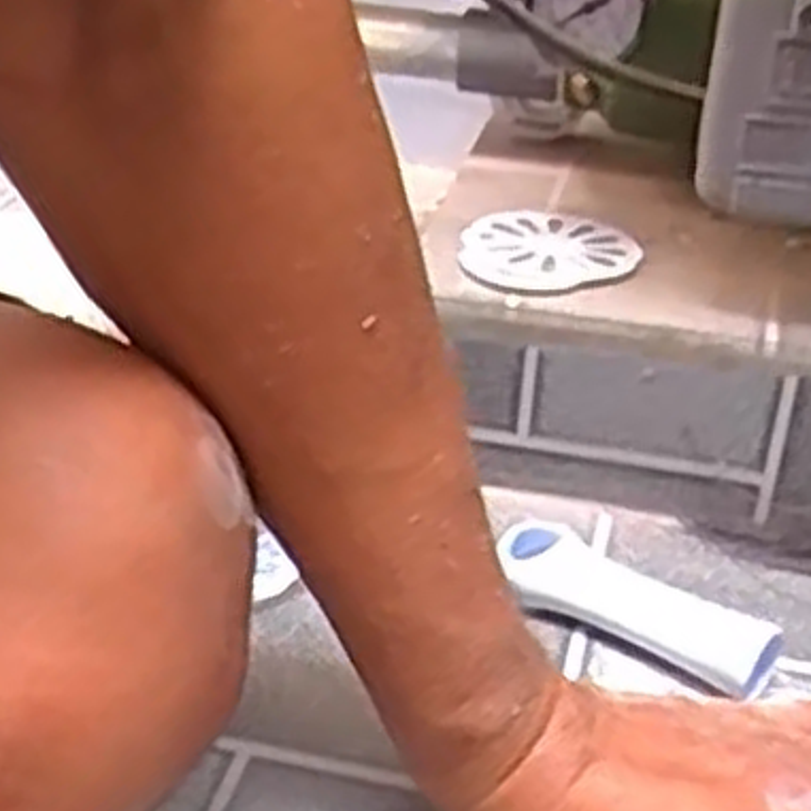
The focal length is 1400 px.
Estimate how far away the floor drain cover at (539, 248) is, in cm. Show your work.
Edges: (458, 246), (642, 262)
Physical span ≈ 7.8 cm
Span in pixels = sqrt((642 - 458)^2 + (262 - 246)^2) = 185 px
Depth = focal length * physical span / span in pixels = 1400 * 7.8 / 185 = 59.0 cm
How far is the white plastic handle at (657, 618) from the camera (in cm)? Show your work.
Edges: (497, 547), (774, 668)
Physical span ≈ 11.2 cm
Span in pixels = sqrt((774 - 497)^2 + (668 - 547)^2) = 302 px
Depth = focal length * physical span / span in pixels = 1400 * 11.2 / 302 = 51.9 cm
